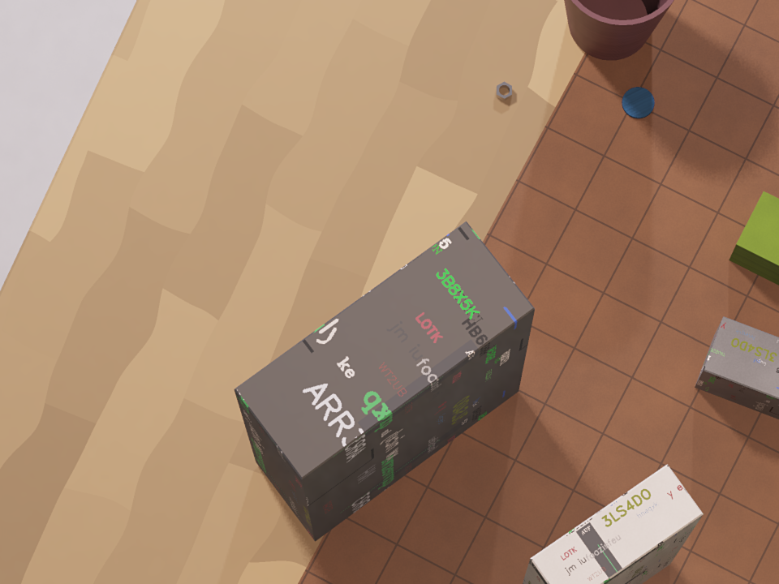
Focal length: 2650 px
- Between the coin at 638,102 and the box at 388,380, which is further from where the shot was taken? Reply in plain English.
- The coin lies farther out.
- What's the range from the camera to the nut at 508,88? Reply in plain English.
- I'd estimate 1.63 m.
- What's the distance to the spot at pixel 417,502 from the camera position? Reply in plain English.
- Its depth is about 1.57 m.
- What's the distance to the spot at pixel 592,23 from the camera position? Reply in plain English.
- 1.56 m, roughly.
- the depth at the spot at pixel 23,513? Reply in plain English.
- Somewhere near 1.57 m.
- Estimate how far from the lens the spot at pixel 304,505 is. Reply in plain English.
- About 1.46 m from the camera.
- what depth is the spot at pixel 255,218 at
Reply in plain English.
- Close to 1.62 m.
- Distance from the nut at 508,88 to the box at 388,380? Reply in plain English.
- 0.32 m
